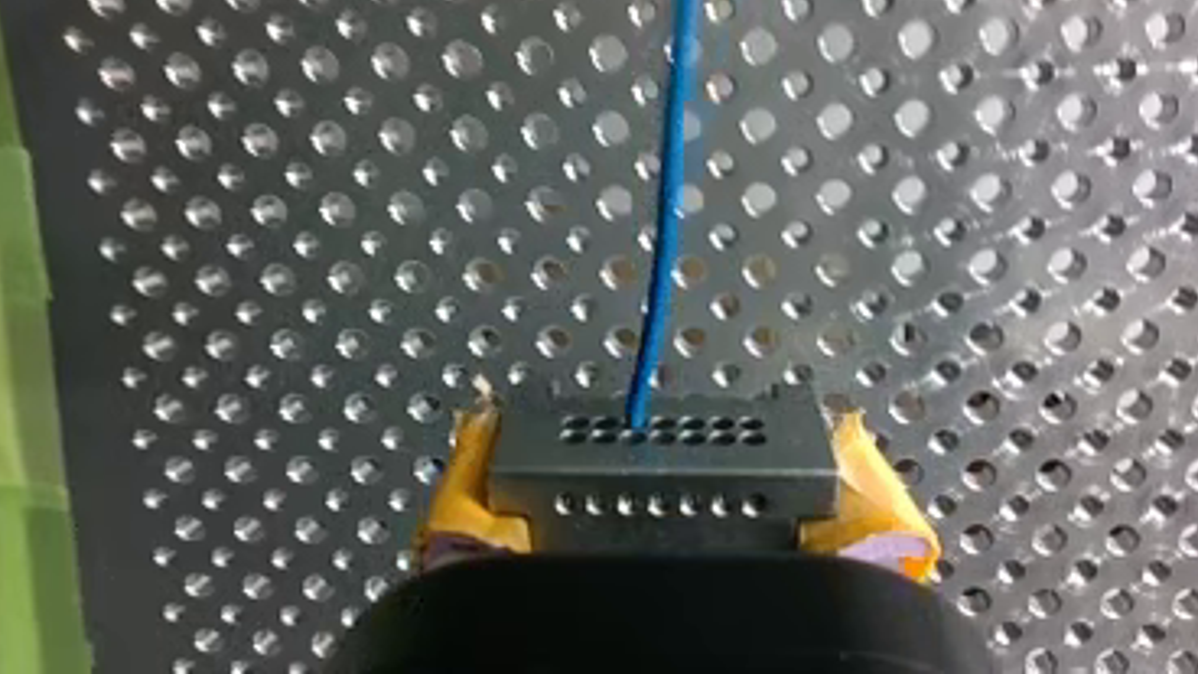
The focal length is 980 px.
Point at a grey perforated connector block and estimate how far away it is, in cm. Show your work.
Pixel: (708, 483)
Opposite edges: (492, 473), (834, 469)
Apparent size = √((834 − 492)² + (473 − 469)²) = 342 px
Real size ≈ 3.9 cm
Distance from the camera = focal length × real size ÷ apparent size = 980 × 3.9 ÷ 342 = 11.2 cm
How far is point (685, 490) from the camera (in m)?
0.11
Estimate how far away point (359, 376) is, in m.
0.29
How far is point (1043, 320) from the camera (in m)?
0.27
